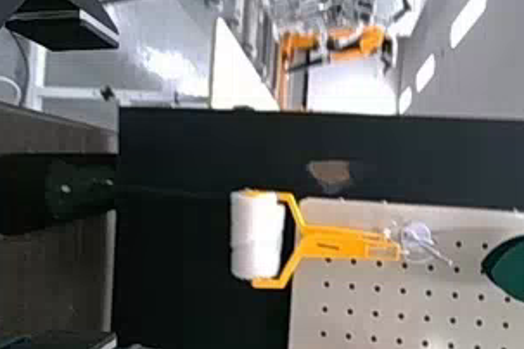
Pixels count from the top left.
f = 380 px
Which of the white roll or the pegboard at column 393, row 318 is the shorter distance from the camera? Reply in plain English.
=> It's the white roll.
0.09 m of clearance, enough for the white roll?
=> Yes.
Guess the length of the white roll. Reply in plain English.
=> Best guess, 0.075 m.
